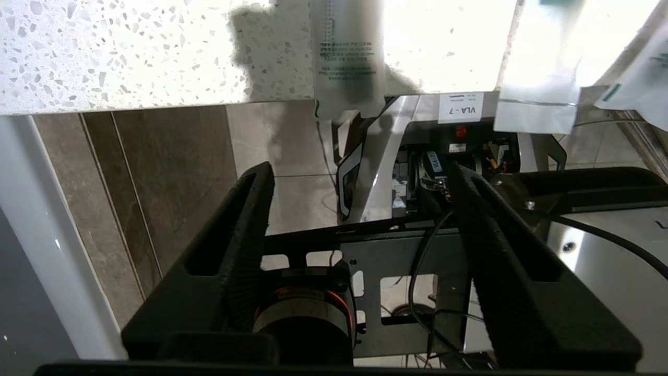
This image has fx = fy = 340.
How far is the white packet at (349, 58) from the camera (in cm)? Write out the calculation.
Physical size ≈ 3.3 cm
Endpoints: (314, 60), (383, 58)
Size in pixels = √((383 − 314)² + (60 − 58)²) = 69 px
Depth = focal length × physical size / size in pixels = 340 × 3.3 / 69 = 16.3 cm
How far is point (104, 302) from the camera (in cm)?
54.9
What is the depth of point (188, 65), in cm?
17.2
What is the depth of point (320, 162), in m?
1.087
